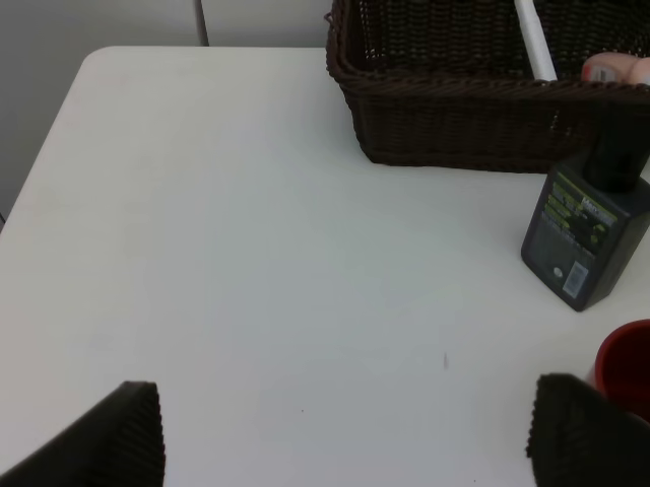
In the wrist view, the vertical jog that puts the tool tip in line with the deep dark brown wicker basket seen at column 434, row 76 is 0.011 m up.
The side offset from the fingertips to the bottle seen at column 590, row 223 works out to 0.166 m to the right.
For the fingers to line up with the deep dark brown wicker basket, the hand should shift 0.077 m to the right.
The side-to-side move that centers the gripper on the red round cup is 0.174 m to the right.
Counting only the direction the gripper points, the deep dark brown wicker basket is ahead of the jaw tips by 0.378 m.
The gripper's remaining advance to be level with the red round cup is 0.213 m.
